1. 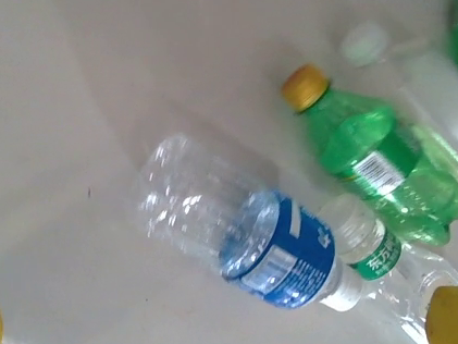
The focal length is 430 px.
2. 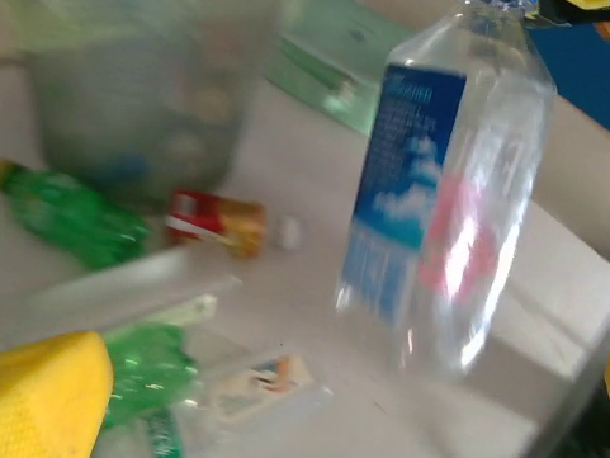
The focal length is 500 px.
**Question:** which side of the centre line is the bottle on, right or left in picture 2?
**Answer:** left

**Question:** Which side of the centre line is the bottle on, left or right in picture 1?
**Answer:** right

